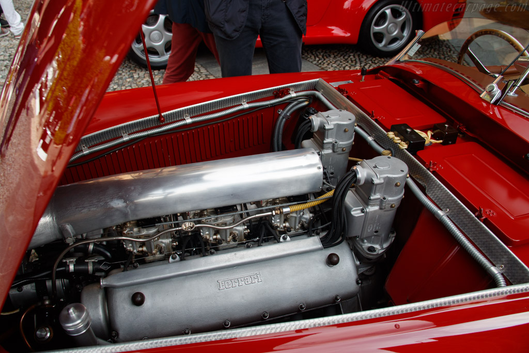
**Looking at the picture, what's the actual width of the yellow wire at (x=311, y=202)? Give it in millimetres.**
14 millimetres

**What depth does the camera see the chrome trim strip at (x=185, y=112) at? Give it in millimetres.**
1393 millimetres

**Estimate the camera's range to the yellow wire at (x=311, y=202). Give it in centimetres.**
113.6 centimetres

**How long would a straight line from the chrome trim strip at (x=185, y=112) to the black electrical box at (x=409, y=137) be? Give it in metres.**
0.661 metres

